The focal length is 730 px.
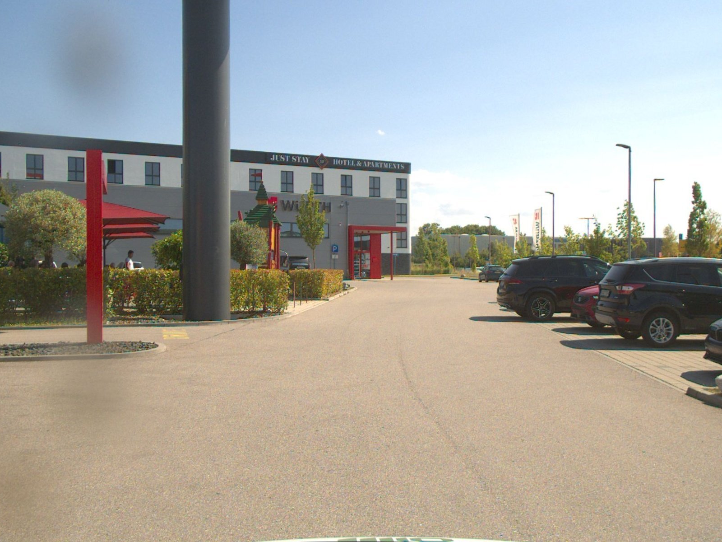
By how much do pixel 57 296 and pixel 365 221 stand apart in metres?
45.7

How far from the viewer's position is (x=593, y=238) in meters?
51.9

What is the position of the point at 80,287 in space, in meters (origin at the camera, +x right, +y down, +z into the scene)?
(-6.84, 0.39, 17.72)

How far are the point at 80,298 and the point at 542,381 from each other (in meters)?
12.2

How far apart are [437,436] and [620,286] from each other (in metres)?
9.19

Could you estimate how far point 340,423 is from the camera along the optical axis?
7240mm

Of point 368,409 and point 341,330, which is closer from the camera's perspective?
point 368,409

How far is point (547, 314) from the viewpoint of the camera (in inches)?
803

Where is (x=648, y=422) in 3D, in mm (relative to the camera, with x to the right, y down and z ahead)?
(2884, 1444, 7348)

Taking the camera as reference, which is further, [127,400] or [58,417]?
[127,400]

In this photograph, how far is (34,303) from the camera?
57.4 ft

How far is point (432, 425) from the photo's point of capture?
715cm

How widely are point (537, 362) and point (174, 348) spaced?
6.25 m

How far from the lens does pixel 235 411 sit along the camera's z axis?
25.2 ft

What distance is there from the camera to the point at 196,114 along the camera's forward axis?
60.2 ft

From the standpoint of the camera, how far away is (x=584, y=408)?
812 cm

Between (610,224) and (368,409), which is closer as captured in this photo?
(368,409)

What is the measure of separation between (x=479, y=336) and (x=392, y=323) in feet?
10.2

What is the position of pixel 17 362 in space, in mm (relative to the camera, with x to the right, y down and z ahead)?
(-5253, 1327, 11113)

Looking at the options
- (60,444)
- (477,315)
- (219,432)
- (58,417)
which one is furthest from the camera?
(477,315)

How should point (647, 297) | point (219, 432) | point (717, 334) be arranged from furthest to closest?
point (647, 297) → point (717, 334) → point (219, 432)

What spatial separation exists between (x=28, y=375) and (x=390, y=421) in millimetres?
5408

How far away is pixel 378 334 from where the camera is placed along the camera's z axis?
15.7 metres
